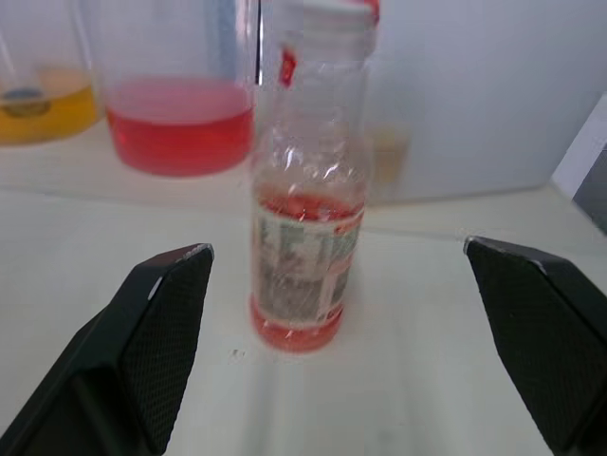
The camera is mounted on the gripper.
Is the distance from the camera to point x=232, y=414 smaller than the distance from the camera to point x=322, y=170? Answer yes or no.
Answer:
no
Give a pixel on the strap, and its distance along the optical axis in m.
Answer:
strap not visible
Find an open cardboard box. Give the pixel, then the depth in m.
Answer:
open cardboard box not visible
